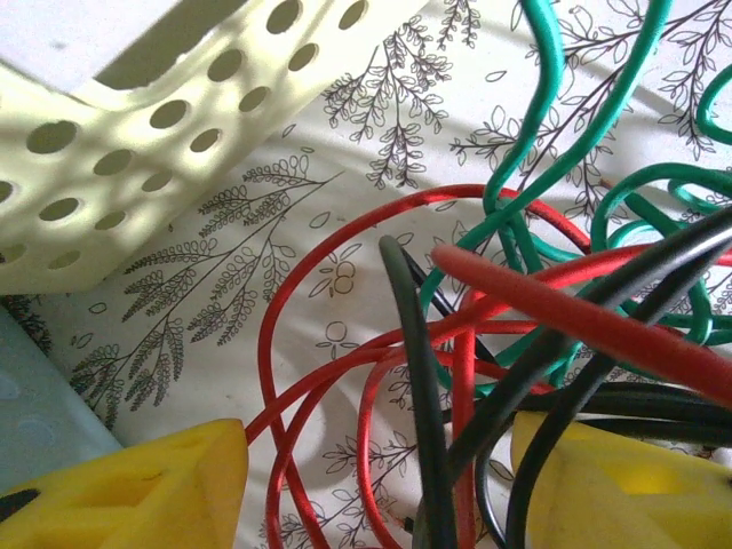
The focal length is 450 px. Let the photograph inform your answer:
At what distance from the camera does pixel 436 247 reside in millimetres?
66

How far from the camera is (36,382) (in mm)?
120

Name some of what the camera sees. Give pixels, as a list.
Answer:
- green cable (551, 57)
- black cable (410, 331)
- red cable (573, 315)

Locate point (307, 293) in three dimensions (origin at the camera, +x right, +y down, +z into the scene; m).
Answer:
(-0.017, 0.005, 0.122)

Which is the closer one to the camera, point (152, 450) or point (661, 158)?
point (152, 450)

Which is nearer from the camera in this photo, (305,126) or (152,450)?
(152,450)

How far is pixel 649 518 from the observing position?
55 millimetres

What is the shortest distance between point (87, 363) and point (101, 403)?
0.012 metres

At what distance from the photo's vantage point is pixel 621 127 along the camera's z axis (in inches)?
4.50

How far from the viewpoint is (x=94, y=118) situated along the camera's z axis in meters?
0.077

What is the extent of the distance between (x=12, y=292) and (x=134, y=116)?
54 millimetres

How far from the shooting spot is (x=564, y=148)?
0.116 m

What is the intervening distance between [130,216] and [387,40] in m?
0.083

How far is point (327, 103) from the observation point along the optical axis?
0.407ft

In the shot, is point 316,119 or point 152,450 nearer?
point 152,450

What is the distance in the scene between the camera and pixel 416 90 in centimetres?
12.1

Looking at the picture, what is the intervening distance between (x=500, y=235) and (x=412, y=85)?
1.93 inches

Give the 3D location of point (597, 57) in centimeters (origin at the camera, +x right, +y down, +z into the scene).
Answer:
(6.0, -5.7, 11.6)
